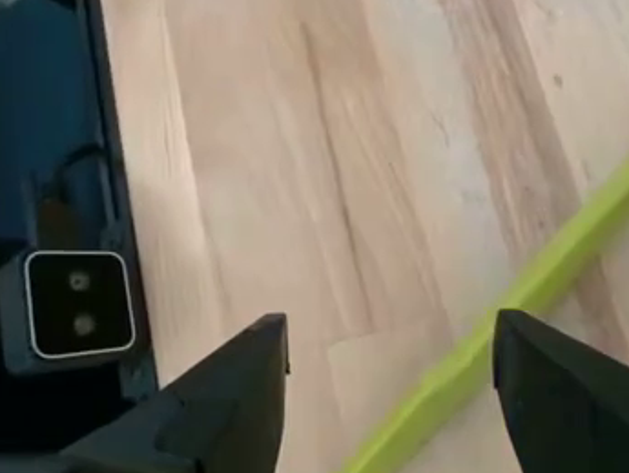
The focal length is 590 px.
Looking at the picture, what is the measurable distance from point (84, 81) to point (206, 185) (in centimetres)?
10.5

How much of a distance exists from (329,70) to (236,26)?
53 millimetres

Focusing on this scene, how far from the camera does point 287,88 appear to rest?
21.3 centimetres

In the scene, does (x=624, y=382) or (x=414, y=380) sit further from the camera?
(x=414, y=380)

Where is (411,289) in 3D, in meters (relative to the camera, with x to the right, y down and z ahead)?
(0.029, 0.016, 0.178)

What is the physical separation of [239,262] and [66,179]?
0.108 metres

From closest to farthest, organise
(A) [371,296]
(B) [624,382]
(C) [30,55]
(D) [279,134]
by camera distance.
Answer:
(B) [624,382], (A) [371,296], (D) [279,134], (C) [30,55]

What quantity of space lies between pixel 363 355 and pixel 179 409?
0.125 meters

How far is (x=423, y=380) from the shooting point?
0.515 ft

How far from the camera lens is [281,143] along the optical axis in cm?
21.3

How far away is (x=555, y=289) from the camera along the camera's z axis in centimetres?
14.7

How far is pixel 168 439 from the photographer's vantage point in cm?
6.1

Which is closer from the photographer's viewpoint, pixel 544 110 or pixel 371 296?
pixel 544 110

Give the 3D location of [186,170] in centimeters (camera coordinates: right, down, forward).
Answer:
(-5.2, -2.7, 24.3)

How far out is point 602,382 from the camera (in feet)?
0.243

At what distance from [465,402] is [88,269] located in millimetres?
158

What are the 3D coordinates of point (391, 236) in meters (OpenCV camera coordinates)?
(0.024, 0.000, 0.183)

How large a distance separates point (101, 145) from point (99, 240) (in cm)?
5.1

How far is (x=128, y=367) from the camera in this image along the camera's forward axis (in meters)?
0.253

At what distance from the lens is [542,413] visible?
8.5 cm

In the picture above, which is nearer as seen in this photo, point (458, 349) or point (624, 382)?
point (624, 382)

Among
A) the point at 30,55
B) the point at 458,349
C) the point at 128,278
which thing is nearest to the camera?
the point at 458,349

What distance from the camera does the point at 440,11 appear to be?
0.581ft
